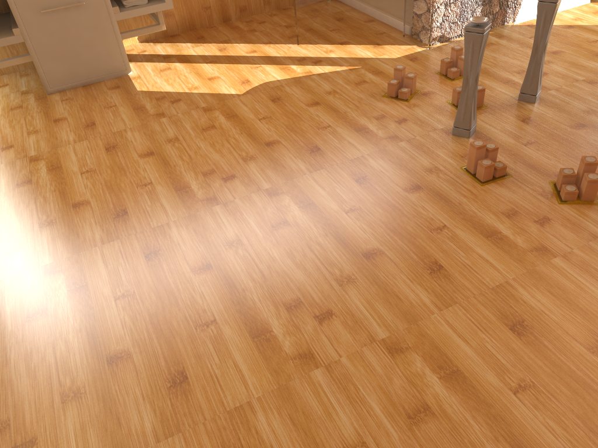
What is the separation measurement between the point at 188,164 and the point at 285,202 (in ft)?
1.74

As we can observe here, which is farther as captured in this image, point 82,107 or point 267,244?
point 82,107

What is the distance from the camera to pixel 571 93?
94.6 inches

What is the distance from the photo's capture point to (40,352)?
150cm

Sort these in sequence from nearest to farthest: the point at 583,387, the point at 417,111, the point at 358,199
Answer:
the point at 583,387 < the point at 358,199 < the point at 417,111

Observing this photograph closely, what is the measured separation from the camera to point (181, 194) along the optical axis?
6.72ft

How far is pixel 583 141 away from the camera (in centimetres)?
209

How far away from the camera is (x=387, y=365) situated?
4.47ft

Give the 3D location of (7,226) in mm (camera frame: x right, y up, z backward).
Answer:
(-1116, -10, -1982)

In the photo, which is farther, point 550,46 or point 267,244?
point 550,46

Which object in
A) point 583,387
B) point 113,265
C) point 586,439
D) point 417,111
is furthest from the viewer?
point 417,111

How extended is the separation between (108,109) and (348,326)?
188 cm

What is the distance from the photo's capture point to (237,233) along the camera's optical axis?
1.83 meters

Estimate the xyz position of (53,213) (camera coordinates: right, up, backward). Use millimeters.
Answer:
(-960, 42, -2024)

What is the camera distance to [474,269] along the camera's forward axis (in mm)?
1602

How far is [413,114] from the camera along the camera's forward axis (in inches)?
93.7

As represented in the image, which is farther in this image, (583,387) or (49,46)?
(49,46)

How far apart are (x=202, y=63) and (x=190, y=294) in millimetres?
1871

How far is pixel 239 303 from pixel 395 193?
2.42ft

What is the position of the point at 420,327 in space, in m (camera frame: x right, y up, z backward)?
(0.34, -0.29, -1.45)

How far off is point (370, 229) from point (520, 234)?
0.49 metres

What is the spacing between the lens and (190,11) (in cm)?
347

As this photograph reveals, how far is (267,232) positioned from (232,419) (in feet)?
2.33
